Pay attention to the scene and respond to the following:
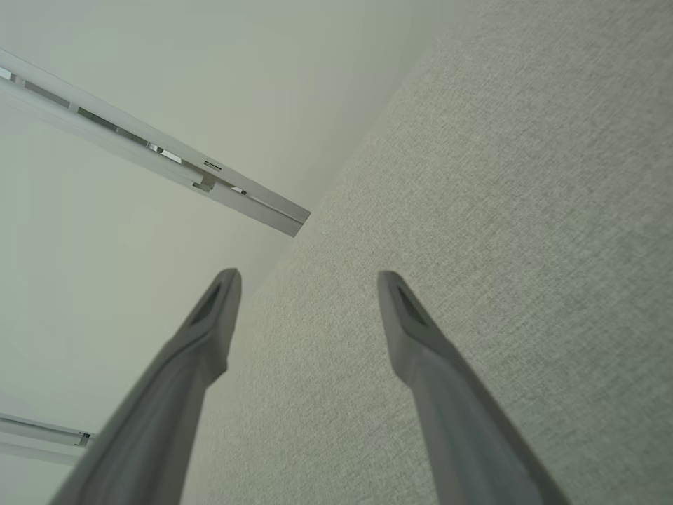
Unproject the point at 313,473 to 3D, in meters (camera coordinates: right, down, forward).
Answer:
(-0.016, 0.149, 0.232)

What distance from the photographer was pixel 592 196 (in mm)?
165

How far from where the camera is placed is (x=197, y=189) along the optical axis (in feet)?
2.269

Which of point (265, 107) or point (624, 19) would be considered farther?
point (265, 107)

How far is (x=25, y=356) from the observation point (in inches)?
31.92

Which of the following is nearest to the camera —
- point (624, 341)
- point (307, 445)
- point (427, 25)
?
point (624, 341)

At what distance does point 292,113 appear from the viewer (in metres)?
0.653

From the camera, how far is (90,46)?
1.728ft

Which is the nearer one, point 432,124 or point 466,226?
point 466,226

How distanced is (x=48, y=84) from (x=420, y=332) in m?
0.759

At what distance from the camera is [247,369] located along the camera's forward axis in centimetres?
38.7

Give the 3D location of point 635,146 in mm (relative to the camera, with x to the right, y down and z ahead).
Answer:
(128, -45, 159)

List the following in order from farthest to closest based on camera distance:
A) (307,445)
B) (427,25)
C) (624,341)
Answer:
(427,25), (307,445), (624,341)

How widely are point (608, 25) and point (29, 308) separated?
3.530ft

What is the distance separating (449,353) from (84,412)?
1.266 meters

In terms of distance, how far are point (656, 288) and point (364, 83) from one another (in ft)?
2.028

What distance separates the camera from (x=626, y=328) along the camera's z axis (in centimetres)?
13.6

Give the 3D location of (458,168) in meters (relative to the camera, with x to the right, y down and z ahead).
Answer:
(0.081, -0.056, 0.242)

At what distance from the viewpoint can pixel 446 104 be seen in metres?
0.286

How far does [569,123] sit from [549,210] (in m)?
0.050

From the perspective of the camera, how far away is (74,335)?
81.2cm

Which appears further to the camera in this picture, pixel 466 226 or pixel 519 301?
pixel 466 226

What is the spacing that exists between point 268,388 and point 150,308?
2.083ft
